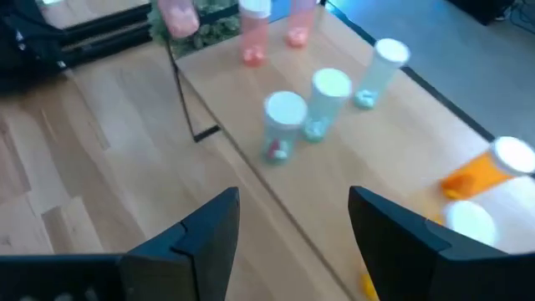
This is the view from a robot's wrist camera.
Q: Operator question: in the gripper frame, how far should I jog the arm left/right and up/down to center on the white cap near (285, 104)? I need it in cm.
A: left: 0.2 cm and up: 2.2 cm
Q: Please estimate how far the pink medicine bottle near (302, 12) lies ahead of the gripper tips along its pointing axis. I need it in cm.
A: around 19.6 cm
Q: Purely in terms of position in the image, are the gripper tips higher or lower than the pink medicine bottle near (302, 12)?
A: lower
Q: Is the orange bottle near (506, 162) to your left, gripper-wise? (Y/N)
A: N
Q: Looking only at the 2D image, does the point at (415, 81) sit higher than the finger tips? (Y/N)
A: Y
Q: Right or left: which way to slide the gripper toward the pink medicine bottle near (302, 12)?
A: right
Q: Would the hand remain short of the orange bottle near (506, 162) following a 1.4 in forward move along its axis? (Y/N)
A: Y
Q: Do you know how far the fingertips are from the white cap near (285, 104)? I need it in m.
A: around 0.078 m
